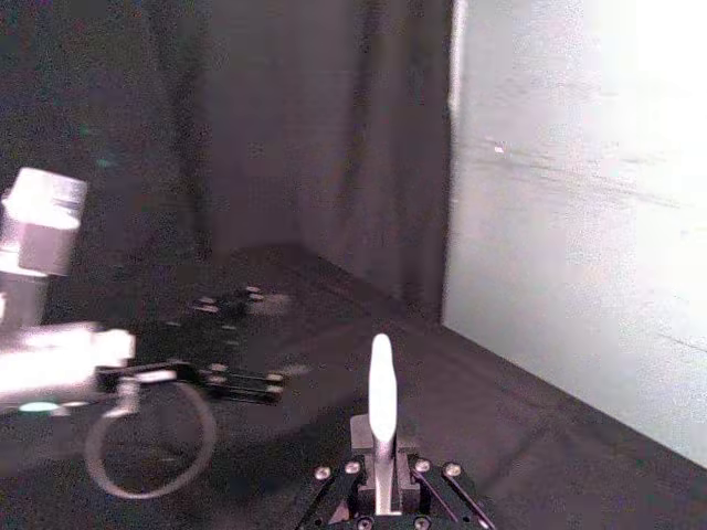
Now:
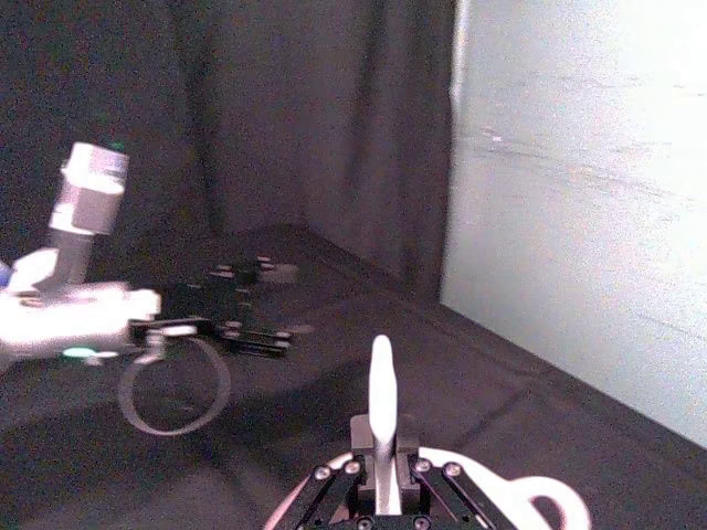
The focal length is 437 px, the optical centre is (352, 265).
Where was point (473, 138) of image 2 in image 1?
[473, 149]
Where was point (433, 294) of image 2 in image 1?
[435, 316]
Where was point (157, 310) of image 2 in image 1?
[130, 354]
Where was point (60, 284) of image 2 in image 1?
[13, 331]
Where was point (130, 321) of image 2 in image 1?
[98, 369]
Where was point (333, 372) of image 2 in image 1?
[331, 410]
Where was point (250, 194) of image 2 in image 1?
[241, 210]
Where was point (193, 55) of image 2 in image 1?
[178, 65]
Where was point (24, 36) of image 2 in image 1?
out of view
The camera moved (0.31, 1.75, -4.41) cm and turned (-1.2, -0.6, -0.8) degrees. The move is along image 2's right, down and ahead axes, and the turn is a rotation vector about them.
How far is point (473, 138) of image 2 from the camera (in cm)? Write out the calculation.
Same point in image 1: (473, 149)
Lens distortion: small
With the camera's turn undone = (473, 149) rotated by (1.2, 0.6, 0.8) degrees = (480, 141)
Parallax in x = 480 - 473 = 7 px, too small to triangulate
Depth ≈ 85.7 cm
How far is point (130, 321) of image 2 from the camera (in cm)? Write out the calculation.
Same point in image 1: (98, 369)
Lens distortion: small
With the camera's turn undone = (98, 369) rotated by (1.2, 0.6, 0.8) degrees = (104, 355)
Parallax in y = 355 - 321 = 34 px
Pixels from centre = 355 - 265 = 90 px
Depth = (focal length * move down - pixels from centre * move ahead) / parallax = (437 * 1.75 - 90 * (-4.41)) / 34 = (764.75 - (-396.9)) / 34 = 1161.65 / 34 = 34.2 cm
